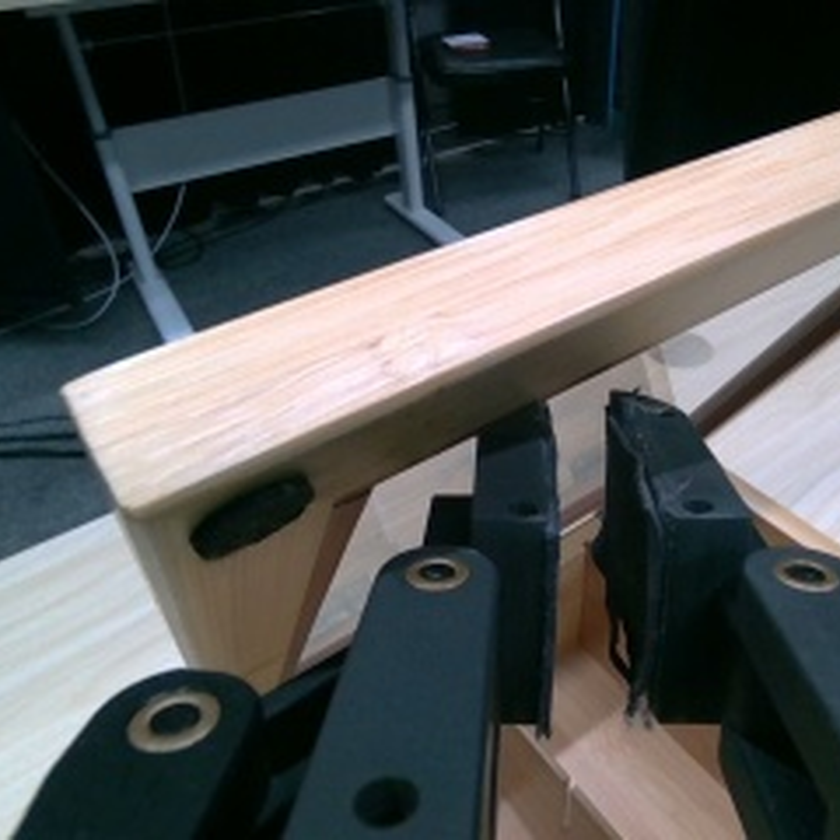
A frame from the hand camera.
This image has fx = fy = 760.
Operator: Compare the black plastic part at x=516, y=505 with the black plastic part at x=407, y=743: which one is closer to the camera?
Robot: The nearer one is the black plastic part at x=407, y=743.
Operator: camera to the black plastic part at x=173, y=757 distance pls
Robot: 6.5 centimetres from the camera.
